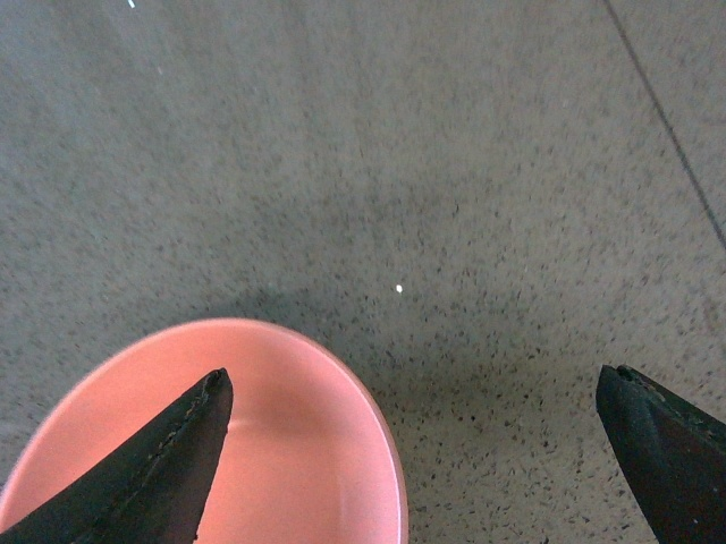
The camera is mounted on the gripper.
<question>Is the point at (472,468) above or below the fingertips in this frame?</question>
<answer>Below.</answer>
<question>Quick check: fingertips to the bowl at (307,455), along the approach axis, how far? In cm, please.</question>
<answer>5.8 centimetres.</answer>
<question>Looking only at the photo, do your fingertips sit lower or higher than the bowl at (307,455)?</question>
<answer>Higher.</answer>
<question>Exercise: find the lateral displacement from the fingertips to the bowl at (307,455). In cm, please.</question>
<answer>Left: 3.3 centimetres.</answer>
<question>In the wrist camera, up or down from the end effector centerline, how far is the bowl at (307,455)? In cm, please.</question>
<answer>Down: 9.9 centimetres.</answer>
